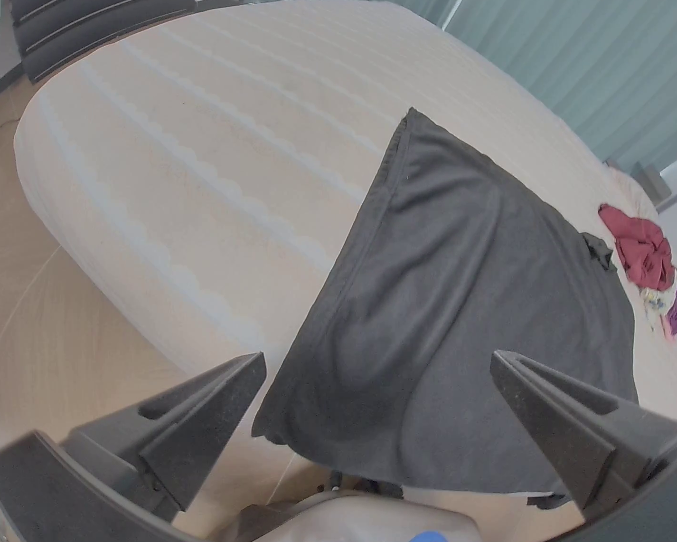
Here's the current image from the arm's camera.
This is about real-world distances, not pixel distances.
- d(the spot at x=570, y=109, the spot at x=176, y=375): 1939mm.
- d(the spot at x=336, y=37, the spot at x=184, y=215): 492mm.
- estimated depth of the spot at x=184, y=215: 176mm.
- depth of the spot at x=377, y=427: 157mm.
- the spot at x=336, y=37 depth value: 377mm.
